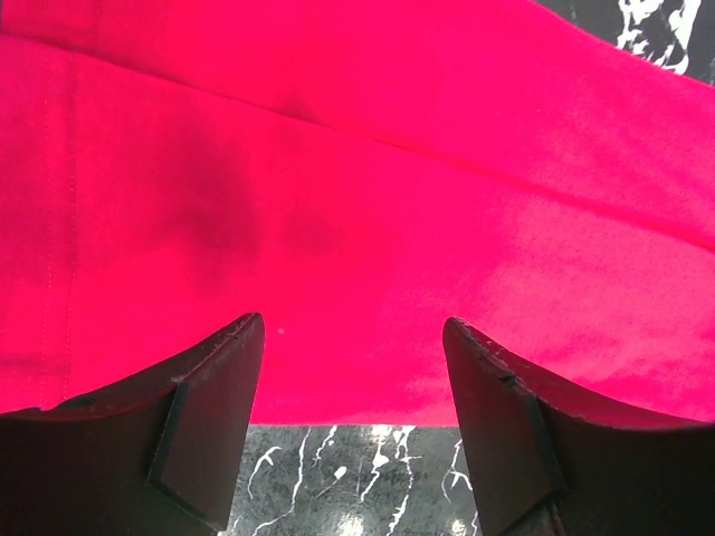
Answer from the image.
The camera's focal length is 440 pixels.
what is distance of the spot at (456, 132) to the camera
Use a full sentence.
The spot at (456, 132) has a depth from the camera of 18.5 cm.

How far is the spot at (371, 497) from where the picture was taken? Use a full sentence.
The camera is separated from the spot at (371, 497) by 22.2 cm.

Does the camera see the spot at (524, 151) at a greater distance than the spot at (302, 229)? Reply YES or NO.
YES

